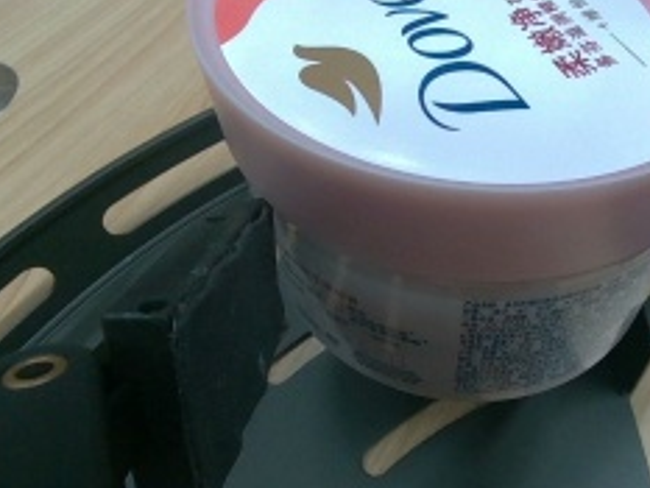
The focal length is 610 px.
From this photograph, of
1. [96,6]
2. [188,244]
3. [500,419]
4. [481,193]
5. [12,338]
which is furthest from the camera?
[96,6]

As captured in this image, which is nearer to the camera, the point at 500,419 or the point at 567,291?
the point at 567,291

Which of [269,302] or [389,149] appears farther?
[269,302]

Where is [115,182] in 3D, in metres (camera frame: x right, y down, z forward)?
(-0.063, -0.019, 0.198)

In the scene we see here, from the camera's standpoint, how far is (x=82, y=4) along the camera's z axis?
0.32 m

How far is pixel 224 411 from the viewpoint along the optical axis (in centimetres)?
7.9

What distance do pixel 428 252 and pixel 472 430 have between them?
0.362 ft

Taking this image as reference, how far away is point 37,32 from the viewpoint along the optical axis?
1.028 ft

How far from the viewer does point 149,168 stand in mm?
202

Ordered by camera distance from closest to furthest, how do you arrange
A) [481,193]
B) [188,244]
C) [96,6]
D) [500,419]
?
[481,193], [188,244], [500,419], [96,6]

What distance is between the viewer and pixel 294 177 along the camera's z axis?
0.247ft

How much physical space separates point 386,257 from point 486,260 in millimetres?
13

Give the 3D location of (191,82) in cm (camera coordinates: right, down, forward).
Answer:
(-5.7, -7.0, 27.3)

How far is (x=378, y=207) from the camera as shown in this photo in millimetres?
69

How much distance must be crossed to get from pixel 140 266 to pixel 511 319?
0.16 meters

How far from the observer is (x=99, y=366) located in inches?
2.78

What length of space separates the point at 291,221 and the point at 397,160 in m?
0.02

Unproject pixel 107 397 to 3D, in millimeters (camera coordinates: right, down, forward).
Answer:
(-22, 16, 69)

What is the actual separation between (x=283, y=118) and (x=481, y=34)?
0.092 ft

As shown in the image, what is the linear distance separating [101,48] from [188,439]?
10.48 inches

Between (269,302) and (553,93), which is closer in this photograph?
(553,93)

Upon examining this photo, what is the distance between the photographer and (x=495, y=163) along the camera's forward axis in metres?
0.07

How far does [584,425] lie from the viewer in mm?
159
